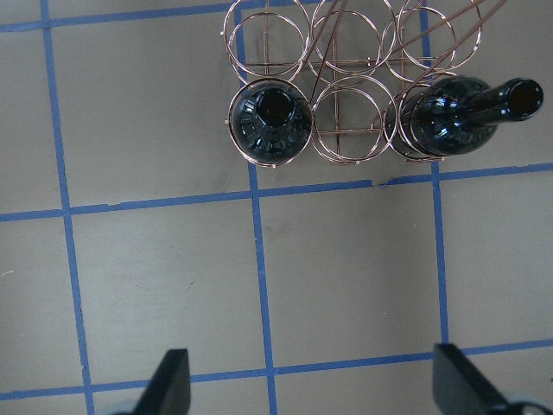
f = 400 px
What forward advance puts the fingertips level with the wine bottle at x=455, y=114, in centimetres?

19.1

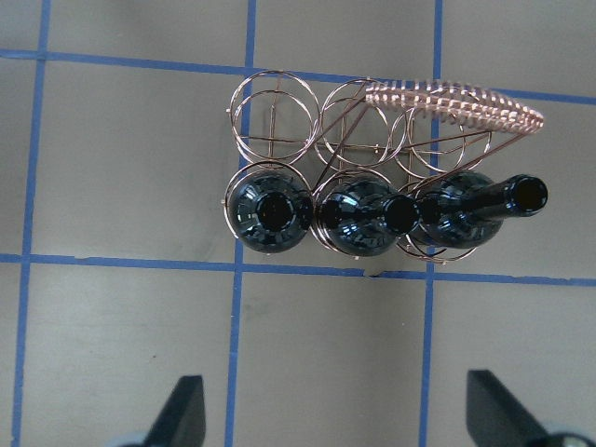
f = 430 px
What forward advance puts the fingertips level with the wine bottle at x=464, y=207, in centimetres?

16.5

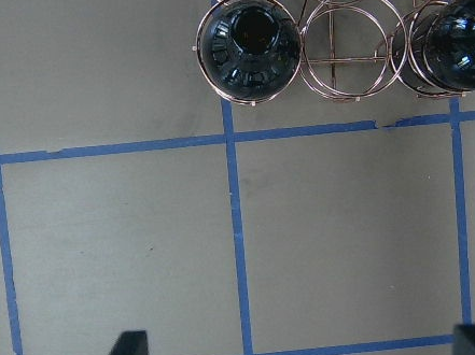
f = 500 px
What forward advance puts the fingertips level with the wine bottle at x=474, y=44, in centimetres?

19.5

